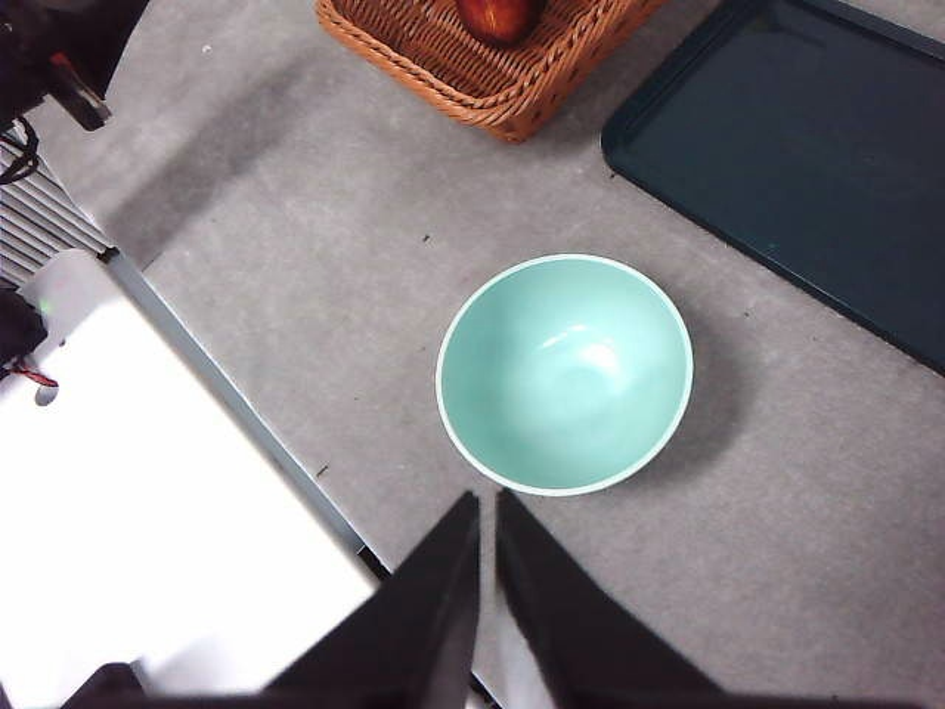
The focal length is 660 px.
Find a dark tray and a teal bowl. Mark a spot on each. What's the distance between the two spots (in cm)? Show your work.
Dark tray: at (789, 129), depth ≈ 38.1 cm
Teal bowl: at (566, 361), depth ≈ 36.6 cm
Gap across the image ≈ 18.4 cm
Depth gap = 38.1 - 36.6 = 1.5 cm
Straight-line distance = sqrt(gap across the image^2 + depth gap^2) = sqrt(18.4^2 + 1.5^2) = 18.5 cm
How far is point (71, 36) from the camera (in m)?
0.368
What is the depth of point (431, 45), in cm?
48.0
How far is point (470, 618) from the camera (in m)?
0.102
